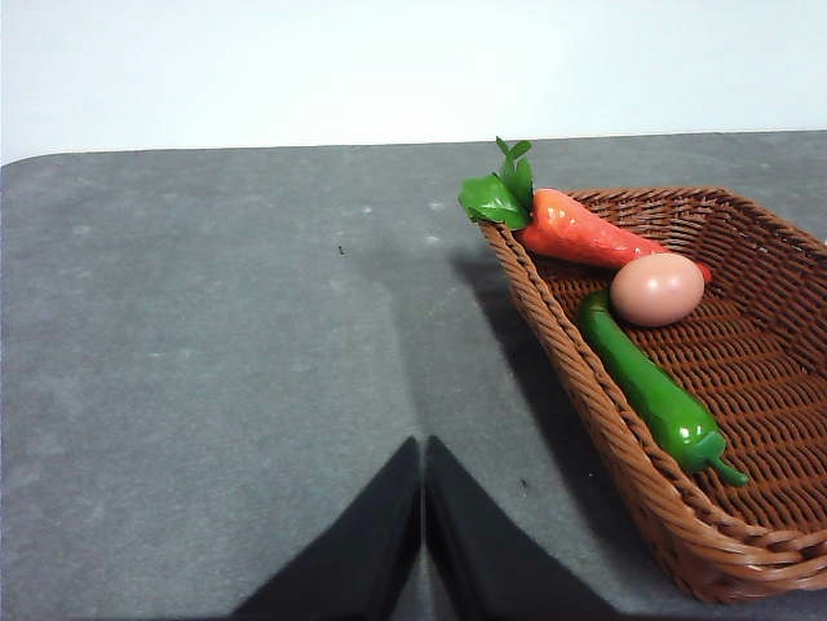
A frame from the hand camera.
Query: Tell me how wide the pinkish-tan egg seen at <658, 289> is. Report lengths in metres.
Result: It's about 0.05 metres across.
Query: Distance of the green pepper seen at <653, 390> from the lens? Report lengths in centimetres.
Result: It's roughly 27 centimetres from the lens.
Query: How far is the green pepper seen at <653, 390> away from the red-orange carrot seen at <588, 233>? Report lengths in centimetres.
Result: ~13 centimetres
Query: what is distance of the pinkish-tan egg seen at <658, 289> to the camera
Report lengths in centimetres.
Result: About 35 centimetres.
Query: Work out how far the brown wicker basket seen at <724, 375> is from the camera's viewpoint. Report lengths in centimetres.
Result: It's about 33 centimetres away.
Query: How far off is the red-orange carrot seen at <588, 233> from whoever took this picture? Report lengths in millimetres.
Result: About 373 millimetres.
